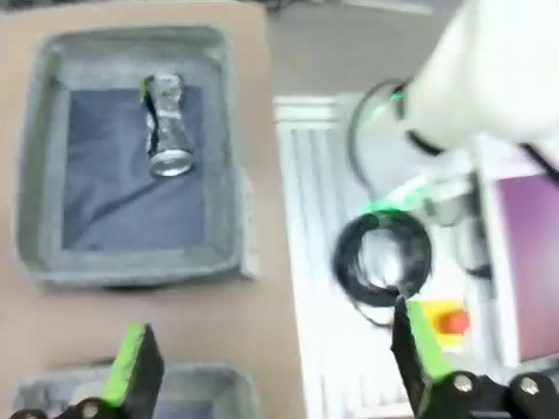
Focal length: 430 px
The range from the camera to pixel (x=430, y=8) is 190 cm.
Pixel (x=504, y=381) and pixel (x=430, y=8) sit about 185 cm from each other.
The range from the camera to pixel (x=540, y=126) is 37 cm.
Pixel (x=548, y=38) sits 32 cm from the camera.
The offset in depth of pixel (x=504, y=381) relative to pixel (x=108, y=214) is 19 cm.
